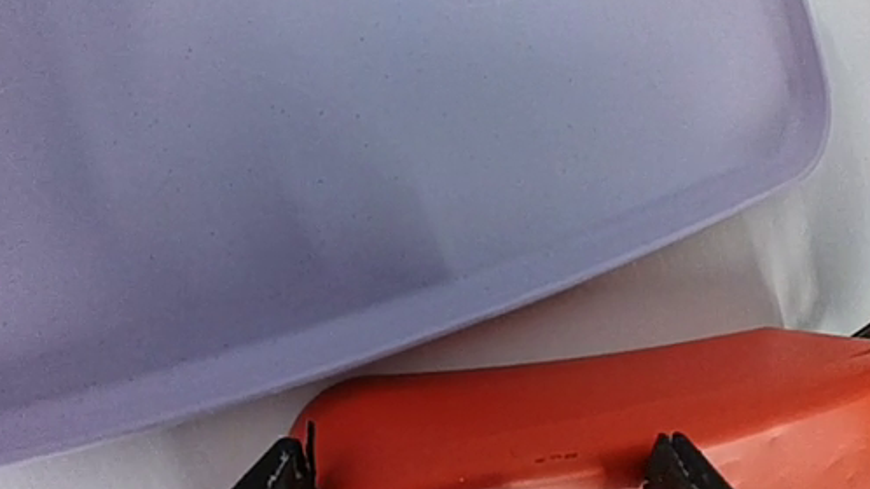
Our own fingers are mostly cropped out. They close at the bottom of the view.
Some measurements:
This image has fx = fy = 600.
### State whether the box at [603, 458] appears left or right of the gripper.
The box at [603, 458]? right.

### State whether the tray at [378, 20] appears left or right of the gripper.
The tray at [378, 20]? left.

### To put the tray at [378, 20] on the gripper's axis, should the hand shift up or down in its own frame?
The gripper should go up.

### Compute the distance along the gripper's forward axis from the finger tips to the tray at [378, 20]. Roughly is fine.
About 0.06 meters.

